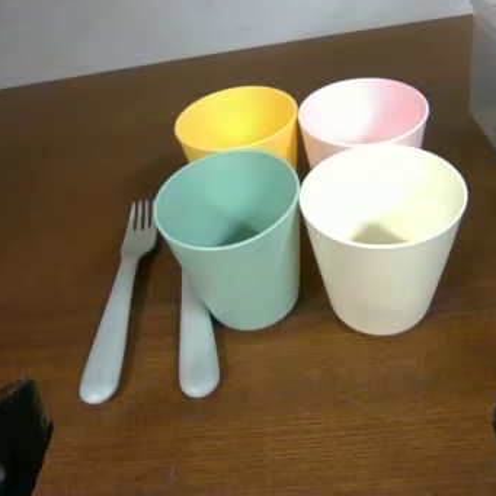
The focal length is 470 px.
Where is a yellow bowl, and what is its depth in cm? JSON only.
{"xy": [243, 117], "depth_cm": 33.0}
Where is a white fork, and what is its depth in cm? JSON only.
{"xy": [105, 358], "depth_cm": 27.2}
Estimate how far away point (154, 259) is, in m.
0.337
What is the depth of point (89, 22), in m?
0.564
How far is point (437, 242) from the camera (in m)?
0.204
